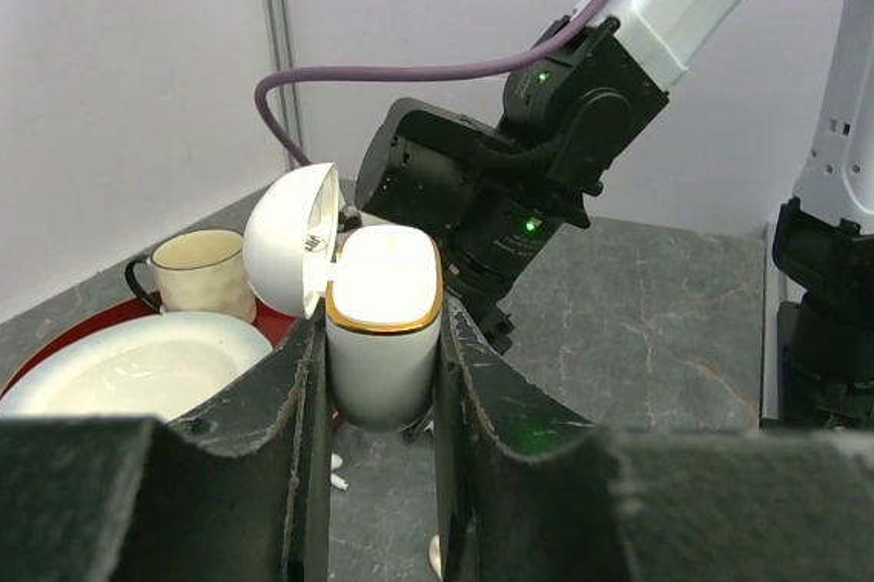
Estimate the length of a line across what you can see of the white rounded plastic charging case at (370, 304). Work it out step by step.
Physical span ≈ 5.6 cm
Edges: (280, 178), (431, 389)
Span in the image = sqrt((431 - 280)^2 + (389 - 178)^2) = 259 px
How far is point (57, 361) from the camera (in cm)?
49.1
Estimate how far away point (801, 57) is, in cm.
65.7
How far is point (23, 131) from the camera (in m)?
0.658
